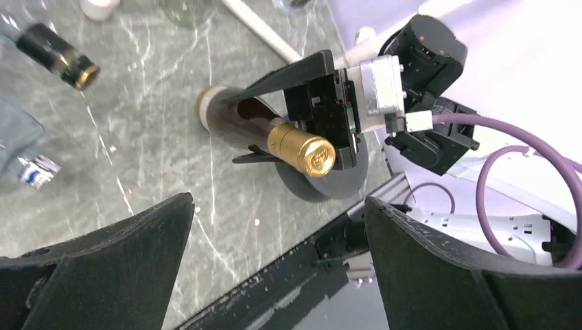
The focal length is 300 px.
Which way is the dark bottle at column 243, row 123 from the fingertips, left or right, and how far in centimeters? Positive means left.
Answer: 4.3
How much does the wrist need to advance for the fingertips to be even with the dark bottle at column 243, row 123 in centimeters?
Answer: 14.4
